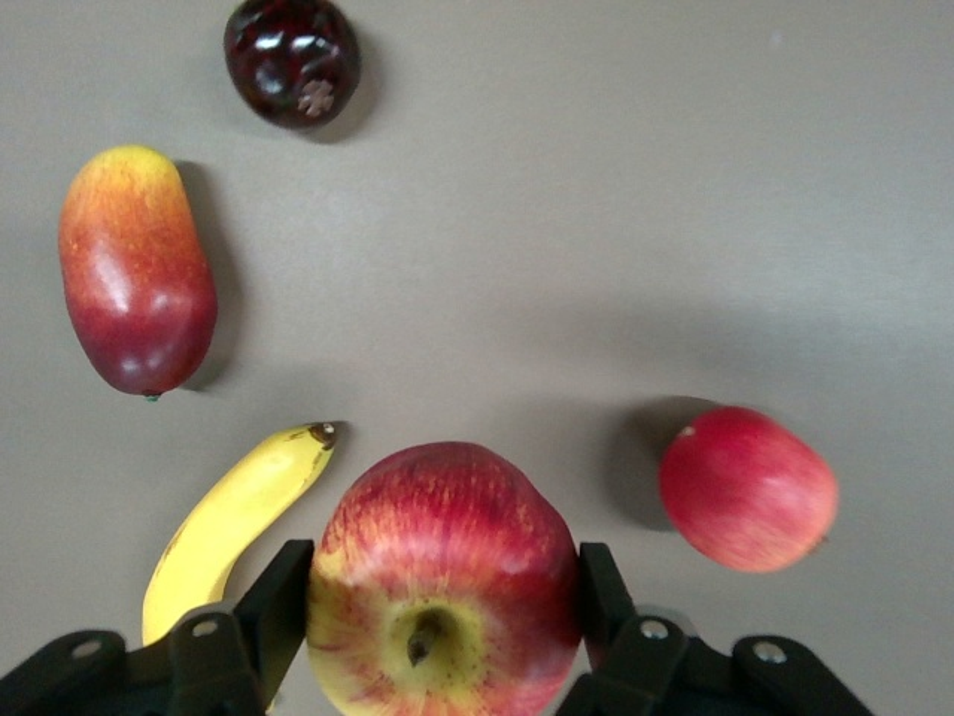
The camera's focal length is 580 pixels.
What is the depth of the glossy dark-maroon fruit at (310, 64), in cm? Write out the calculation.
Real size ≈ 5.8 cm
Endpoints: (227, 64), (359, 64)
Size in the image = 359 - 227 = 132 px
Distance = focal length · real size / size in the image = 580 · 5.8 / 132 = 25.5 cm
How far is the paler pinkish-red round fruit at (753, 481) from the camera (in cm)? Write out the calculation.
Real size ≈ 7.1 cm
Endpoints: (698, 551), (792, 433)
Size in the image = √((792 - 698)² + (551 - 433)²) = 151 px
Distance = focal length · real size / size in the image = 580 · 7.1 / 151 = 27.3 cm
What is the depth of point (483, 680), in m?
0.131
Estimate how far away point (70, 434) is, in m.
0.336
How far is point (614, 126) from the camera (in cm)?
29.7
